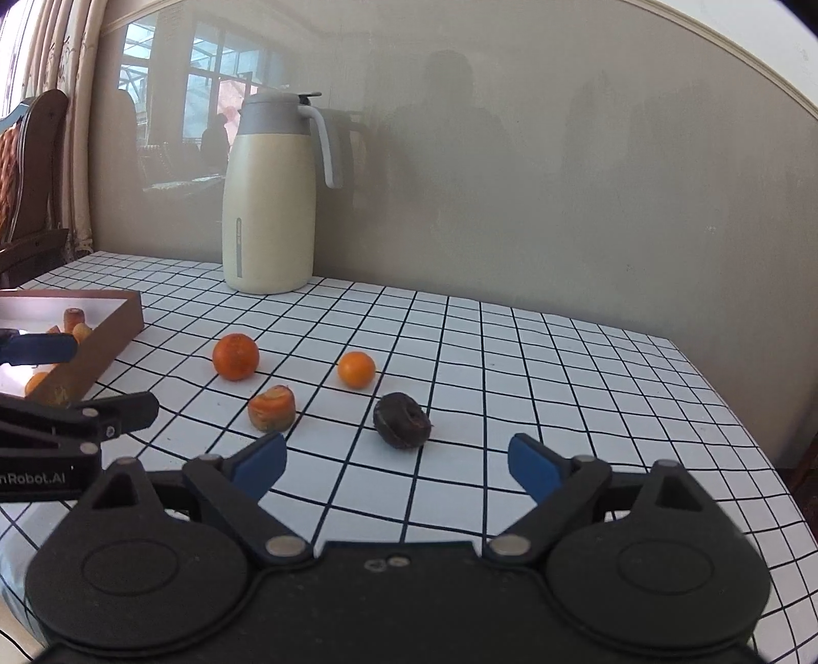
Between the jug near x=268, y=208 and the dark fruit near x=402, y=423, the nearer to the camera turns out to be the dark fruit.
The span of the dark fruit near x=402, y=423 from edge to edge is 42 mm.
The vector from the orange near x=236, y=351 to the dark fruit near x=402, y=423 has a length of 151 mm.
